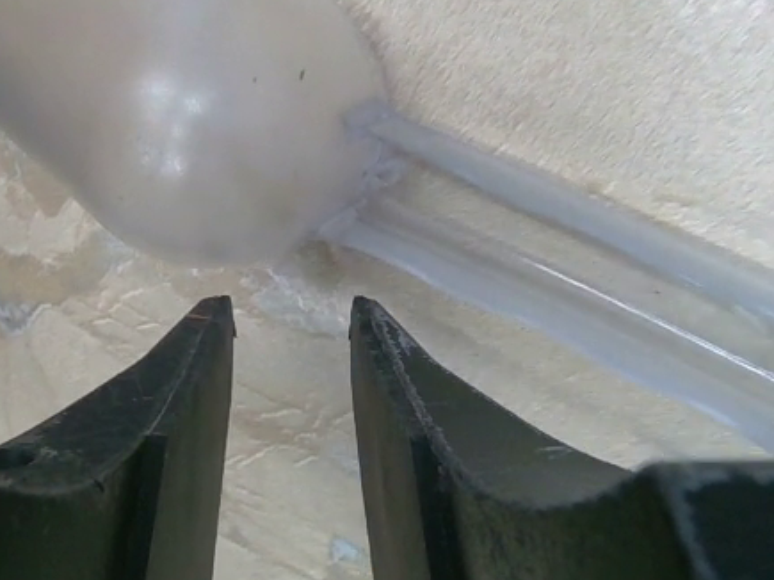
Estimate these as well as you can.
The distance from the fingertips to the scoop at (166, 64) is 6.5 cm.
